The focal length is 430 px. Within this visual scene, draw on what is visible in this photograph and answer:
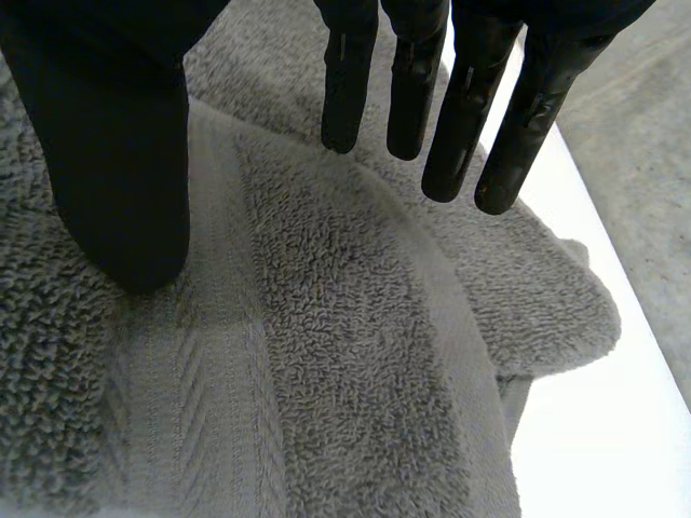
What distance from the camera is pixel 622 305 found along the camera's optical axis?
44.4 centimetres

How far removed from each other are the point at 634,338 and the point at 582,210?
0.479 feet

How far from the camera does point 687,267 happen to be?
0.445m

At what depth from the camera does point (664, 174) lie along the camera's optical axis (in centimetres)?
45.9

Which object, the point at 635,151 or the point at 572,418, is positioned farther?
the point at 635,151

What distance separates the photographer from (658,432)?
39.4 cm

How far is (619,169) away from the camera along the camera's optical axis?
0.490 meters

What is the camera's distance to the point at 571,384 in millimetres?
341

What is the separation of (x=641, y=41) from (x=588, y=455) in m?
0.449

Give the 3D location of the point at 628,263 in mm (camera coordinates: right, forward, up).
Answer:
(328, 482, -10)

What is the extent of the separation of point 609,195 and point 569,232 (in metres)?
0.110

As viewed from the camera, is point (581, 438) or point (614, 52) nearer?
point (581, 438)

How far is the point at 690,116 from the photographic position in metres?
0.444

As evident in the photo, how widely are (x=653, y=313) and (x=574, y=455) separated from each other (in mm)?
240

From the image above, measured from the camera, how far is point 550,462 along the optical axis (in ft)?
0.995

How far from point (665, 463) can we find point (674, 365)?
116 millimetres

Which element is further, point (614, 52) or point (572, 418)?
point (614, 52)

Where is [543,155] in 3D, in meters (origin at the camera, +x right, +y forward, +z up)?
(0.228, 0.478, 0.112)

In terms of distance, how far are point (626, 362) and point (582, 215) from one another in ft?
0.538

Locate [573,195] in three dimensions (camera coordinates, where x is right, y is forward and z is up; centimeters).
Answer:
(26.4, 48.2, 6.8)

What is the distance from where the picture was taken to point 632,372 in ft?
1.322
